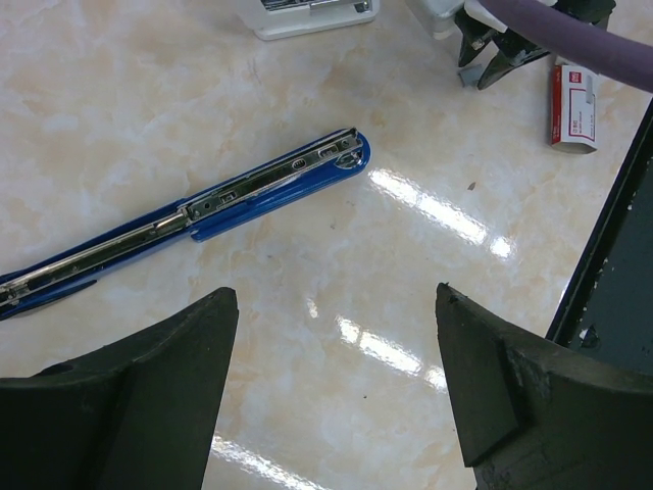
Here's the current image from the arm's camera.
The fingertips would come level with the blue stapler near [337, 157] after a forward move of 0.15 meters.
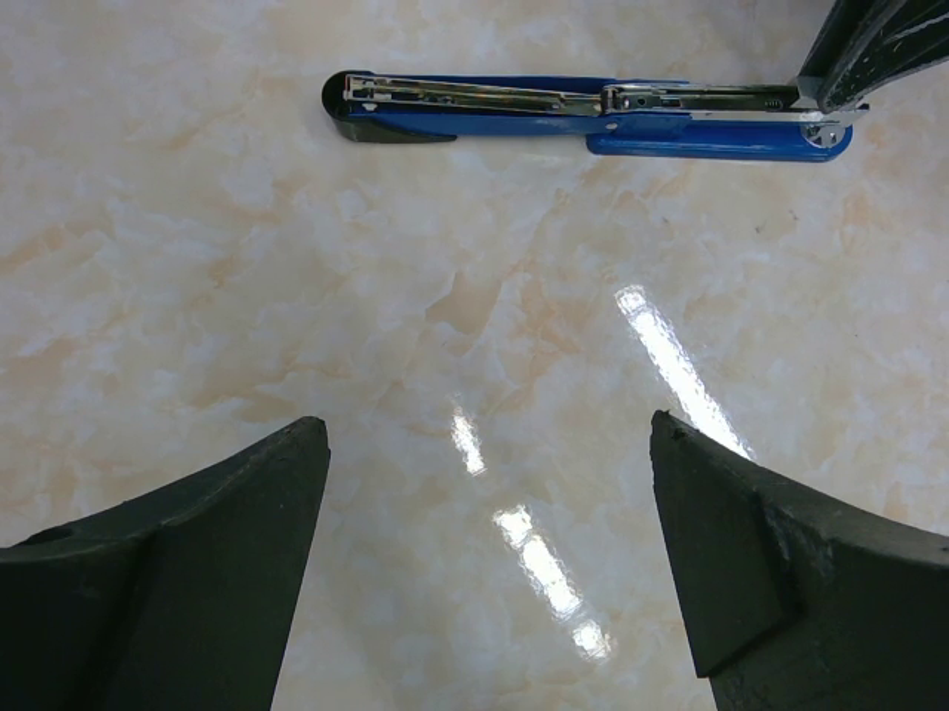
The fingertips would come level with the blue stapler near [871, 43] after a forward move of 0.19 meters.
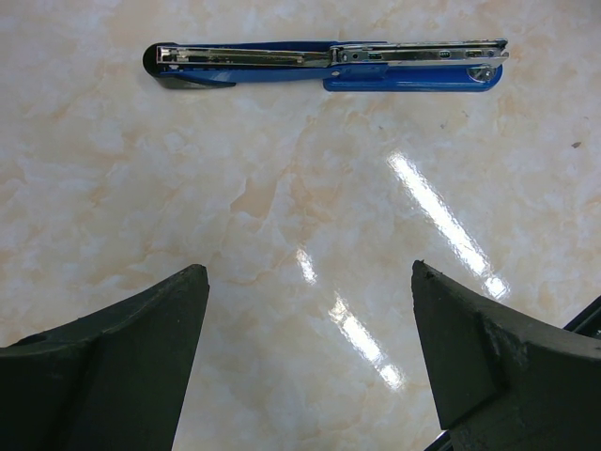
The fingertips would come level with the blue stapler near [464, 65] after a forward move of 0.21 meters.
